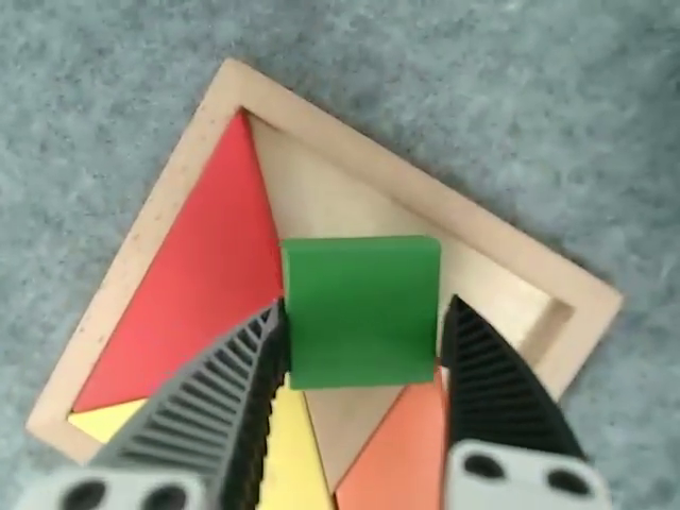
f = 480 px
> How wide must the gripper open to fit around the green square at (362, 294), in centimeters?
Approx. 3.7 cm
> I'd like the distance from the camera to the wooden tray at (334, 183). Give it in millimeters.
Approx. 134 mm
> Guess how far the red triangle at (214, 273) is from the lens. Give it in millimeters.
Approx. 132 mm
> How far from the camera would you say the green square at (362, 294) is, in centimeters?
Approx. 11.6 cm
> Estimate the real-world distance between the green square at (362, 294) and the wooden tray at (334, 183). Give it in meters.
Approx. 0.036 m
